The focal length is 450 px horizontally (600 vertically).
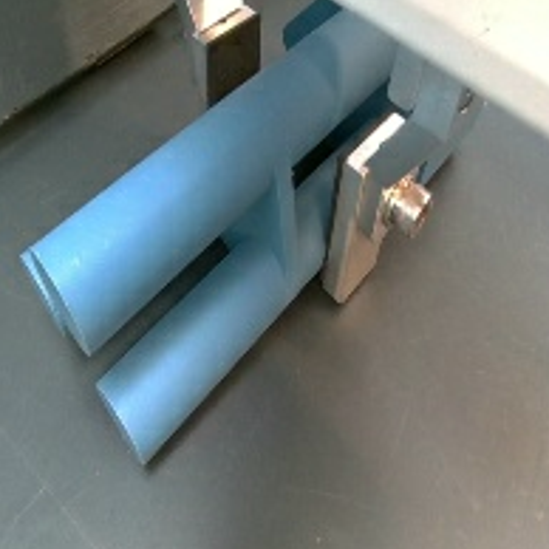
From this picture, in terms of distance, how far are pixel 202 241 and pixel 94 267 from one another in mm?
26

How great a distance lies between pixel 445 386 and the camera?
0.424ft

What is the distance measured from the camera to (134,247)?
0.10m

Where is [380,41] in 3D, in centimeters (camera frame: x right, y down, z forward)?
(3.3, -5.4, 14.0)

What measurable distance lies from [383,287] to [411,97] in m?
0.04

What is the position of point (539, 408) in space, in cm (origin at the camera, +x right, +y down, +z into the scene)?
(7.6, 2.9, 12.8)

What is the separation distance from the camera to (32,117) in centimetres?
17.0

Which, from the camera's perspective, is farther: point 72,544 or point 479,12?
point 72,544

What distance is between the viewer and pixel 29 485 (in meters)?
0.10

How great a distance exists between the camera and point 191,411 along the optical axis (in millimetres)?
119

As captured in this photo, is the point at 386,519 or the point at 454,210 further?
the point at 454,210

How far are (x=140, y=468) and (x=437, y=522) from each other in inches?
2.97

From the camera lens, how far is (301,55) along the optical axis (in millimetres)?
127

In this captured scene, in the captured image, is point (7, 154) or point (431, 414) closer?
point (431, 414)

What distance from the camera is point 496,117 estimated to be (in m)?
0.20

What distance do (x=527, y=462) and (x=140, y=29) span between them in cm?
18.7

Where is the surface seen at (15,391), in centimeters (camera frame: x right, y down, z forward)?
(-7.1, 2.4, 11.6)

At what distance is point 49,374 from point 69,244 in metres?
0.04

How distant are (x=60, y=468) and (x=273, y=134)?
0.08 meters

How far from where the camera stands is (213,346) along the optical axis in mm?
121

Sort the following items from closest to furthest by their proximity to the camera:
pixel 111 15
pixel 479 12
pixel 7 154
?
pixel 479 12 → pixel 7 154 → pixel 111 15

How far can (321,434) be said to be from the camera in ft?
0.39

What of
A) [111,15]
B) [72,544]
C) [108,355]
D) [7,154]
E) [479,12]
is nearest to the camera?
[479,12]
